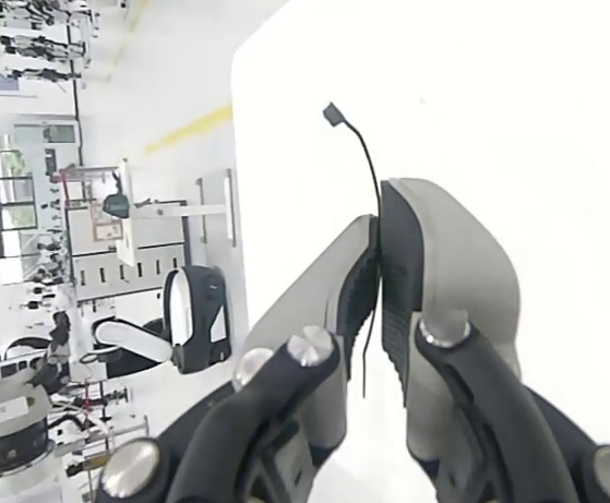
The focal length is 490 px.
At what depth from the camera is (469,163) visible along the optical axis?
0.35m

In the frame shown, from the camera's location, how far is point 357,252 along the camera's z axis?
0.11 meters

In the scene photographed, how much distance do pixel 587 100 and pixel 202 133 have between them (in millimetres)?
3407

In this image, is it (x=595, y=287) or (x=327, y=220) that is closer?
(x=595, y=287)

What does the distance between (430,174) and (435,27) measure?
119 mm

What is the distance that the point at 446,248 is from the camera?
0.329ft

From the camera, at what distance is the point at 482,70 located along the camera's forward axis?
329 mm

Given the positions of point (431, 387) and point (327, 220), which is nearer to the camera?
point (431, 387)

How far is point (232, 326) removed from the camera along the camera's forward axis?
3518 mm

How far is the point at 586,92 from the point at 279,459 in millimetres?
276

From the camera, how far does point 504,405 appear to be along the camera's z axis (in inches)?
2.89

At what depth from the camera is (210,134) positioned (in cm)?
334.9

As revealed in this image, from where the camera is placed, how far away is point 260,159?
0.75m

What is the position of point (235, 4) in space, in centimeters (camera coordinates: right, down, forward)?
(-36.7, -136.7, 264.1)

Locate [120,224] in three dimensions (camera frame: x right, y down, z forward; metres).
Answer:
(-1.073, -0.186, 3.107)

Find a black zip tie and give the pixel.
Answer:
(334,115)

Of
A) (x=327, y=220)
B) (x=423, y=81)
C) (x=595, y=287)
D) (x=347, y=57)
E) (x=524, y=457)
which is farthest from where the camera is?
(x=327, y=220)

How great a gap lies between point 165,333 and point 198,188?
1080 mm
